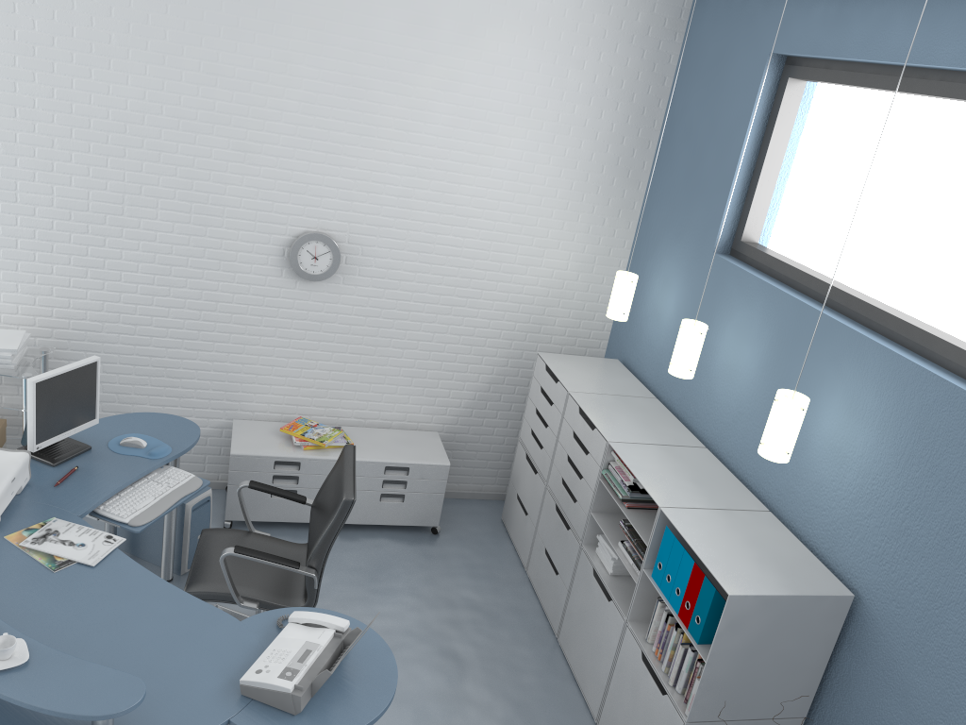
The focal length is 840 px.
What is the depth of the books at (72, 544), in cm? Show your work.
Edge pixels: (20, 545), (125, 539)
Real size ≈ 39.2 cm
Size in the image = √((125 - 20)² + (545 - 539)²) = 105 px
Depth = focal length × real size / size in the image = 840 × 39.2 / 105 = 313.6 cm
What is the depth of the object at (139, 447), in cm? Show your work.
Edge pixels: (109, 441), (171, 451)
Real size ≈ 28.9 cm
Size in the image = √((171 - 109)² + (451 - 441)²) = 63 px
Depth = focal length × real size / size in the image = 840 × 28.9 / 63 = 385.3 cm
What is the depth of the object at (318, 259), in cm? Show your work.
Edge pixels: (288, 256), (340, 256)
Real size ≈ 28.9 cm
Size in the image = 340 - 288 = 52 px
Depth = focal length × real size / size in the image = 840 × 28.9 / 52 = 466.8 cm
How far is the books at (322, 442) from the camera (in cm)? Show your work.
Edge pixels: (293, 444), (348, 435)
Real size ≈ 31.7 cm
Size in the image = √((348 - 293)² + (444 - 435)²) = 56 px
Depth = focal length × real size / size in the image = 840 × 31.7 / 56 = 475.5 cm
